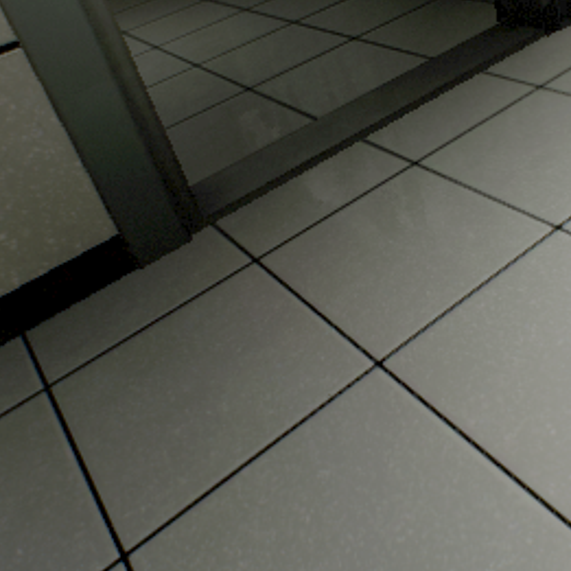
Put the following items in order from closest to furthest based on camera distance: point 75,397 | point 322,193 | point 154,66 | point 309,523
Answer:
point 309,523, point 75,397, point 322,193, point 154,66

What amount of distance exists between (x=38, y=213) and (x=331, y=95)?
1.07m

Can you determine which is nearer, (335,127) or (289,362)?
(289,362)

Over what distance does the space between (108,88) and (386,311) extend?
799mm

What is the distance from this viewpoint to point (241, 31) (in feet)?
10.5

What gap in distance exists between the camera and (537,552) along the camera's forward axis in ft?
3.20

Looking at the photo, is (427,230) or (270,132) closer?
(427,230)

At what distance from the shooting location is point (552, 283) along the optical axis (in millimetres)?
1329

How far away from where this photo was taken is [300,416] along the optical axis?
1301mm

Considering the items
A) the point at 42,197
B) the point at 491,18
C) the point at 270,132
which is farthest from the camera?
the point at 491,18

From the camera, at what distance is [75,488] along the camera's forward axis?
4.46ft

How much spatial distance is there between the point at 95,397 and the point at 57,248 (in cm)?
41

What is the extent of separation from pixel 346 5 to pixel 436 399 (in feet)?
7.88

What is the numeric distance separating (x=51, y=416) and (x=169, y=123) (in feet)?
4.35

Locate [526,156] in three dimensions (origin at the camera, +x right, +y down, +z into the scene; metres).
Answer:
(0.61, -0.33, 1.69)

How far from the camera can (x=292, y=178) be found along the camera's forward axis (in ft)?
6.46

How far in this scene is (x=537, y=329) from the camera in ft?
4.13

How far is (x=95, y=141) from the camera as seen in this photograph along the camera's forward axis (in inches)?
64.9

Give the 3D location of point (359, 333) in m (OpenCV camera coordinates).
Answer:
(0.15, 0.09, 1.41)

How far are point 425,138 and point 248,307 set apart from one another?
2.40 ft

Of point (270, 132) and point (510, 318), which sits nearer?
point (510, 318)

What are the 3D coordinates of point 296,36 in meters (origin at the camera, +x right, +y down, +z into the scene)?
(0.05, -1.09, 2.94)

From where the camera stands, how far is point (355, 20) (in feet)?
9.49
